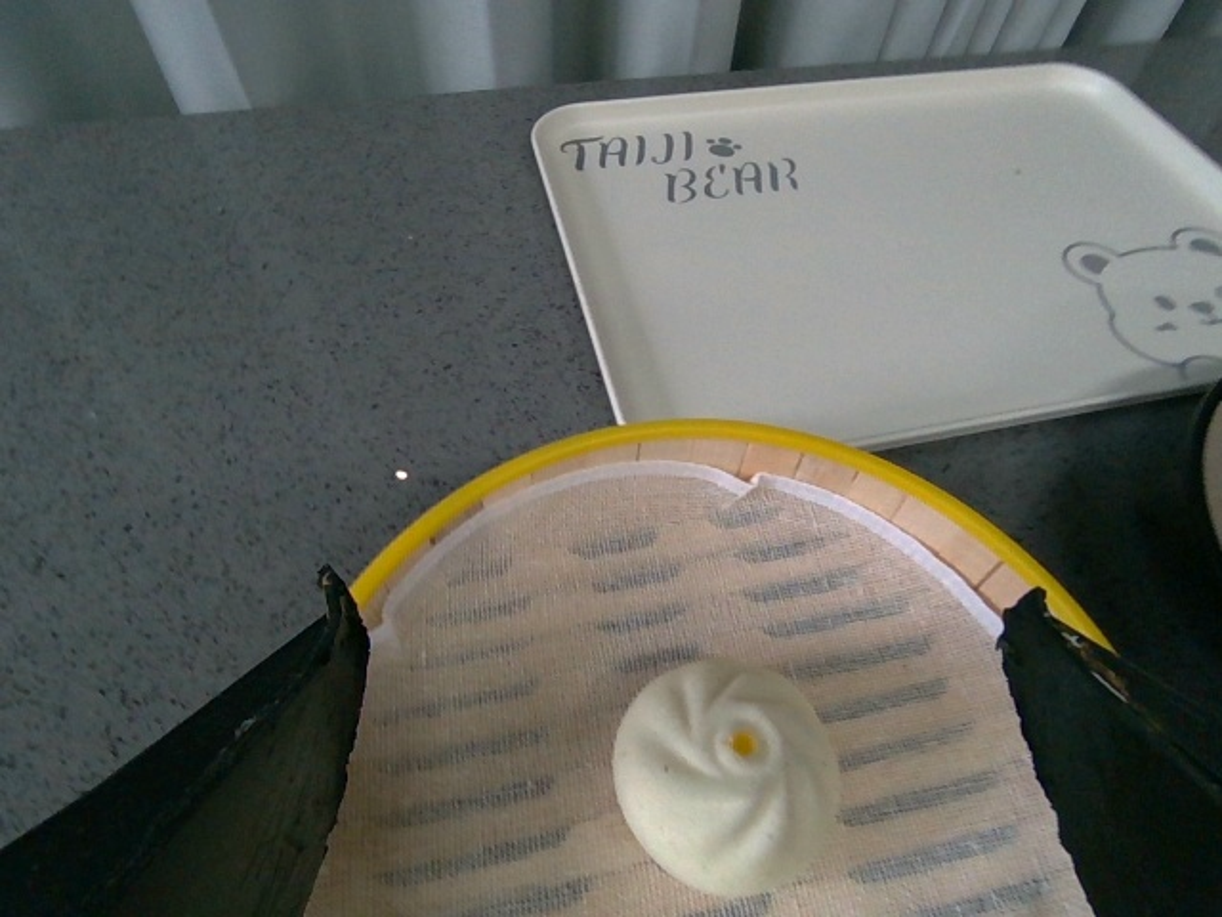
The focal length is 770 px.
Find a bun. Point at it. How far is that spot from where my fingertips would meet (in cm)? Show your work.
Where the fingertips would meet: pixel (676, 631), depth ≈ 10.2 cm
Bun: pixel (726, 774), depth ≈ 17.4 cm
Forward = object depth − fingertip depth = 17.4 − 10.2 = 7.2 cm
Right of the fingertips ≈ 1.8 cm
Down from the fingertips ≈ 4.8 cm
Total distance = √(forward² + right² + down²) = √(7.2² + 1.8² + 4.8²) = 8.8 cm
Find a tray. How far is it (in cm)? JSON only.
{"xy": [860, 251], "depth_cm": 39.4}
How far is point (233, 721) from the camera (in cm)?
7.5
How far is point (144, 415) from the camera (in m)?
0.312
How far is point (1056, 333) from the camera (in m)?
0.358
